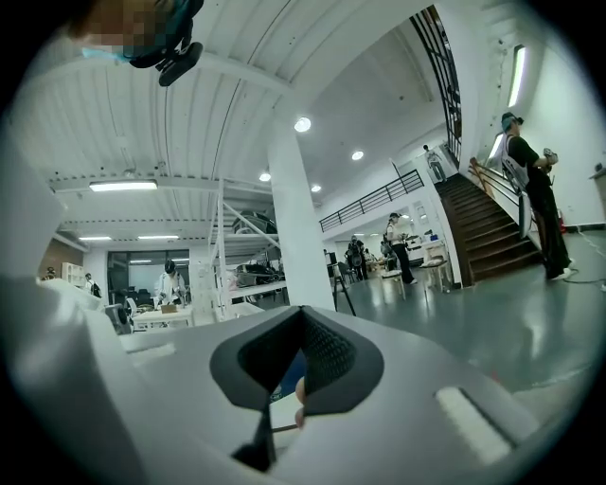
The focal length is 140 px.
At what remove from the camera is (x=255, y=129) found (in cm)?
157.3

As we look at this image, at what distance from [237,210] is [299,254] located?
1.004m

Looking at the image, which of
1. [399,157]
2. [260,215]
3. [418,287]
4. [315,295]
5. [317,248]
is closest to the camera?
[315,295]

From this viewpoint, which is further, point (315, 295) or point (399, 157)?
point (399, 157)

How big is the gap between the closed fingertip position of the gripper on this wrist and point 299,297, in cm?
92.3

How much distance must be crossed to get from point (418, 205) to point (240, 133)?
6154 mm

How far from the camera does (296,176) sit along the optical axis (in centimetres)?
118.9

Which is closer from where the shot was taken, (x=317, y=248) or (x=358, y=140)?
(x=317, y=248)

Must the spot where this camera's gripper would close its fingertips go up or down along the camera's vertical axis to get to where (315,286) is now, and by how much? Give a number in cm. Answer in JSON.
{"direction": "down", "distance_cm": 29.9}

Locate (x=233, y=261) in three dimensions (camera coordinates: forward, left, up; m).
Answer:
(2.223, 1.165, -0.410)

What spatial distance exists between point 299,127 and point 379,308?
4.853m

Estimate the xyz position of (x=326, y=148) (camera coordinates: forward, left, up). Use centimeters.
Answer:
(504.9, -89.1, 349.2)

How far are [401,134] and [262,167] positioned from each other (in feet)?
20.405

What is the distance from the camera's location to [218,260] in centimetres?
178.3

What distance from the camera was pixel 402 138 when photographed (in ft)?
15.308

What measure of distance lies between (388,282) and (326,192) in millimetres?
6085

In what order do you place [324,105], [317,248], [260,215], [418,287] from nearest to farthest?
[317,248], [260,215], [418,287], [324,105]

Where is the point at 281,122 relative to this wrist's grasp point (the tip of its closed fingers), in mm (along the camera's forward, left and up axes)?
(1220, 234, 1323)

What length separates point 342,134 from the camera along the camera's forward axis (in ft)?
14.752

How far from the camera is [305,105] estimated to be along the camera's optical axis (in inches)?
45.44

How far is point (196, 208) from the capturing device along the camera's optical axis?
3009 mm

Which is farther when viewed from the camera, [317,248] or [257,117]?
[257,117]

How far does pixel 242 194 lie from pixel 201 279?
187.27 inches

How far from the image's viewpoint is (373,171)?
6144 millimetres

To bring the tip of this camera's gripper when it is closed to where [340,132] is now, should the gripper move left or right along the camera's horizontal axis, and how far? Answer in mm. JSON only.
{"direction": "right", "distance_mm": 1326}

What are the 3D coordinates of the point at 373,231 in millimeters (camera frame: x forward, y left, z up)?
(6566, -3418, 277)

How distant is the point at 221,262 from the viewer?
87.5 centimetres
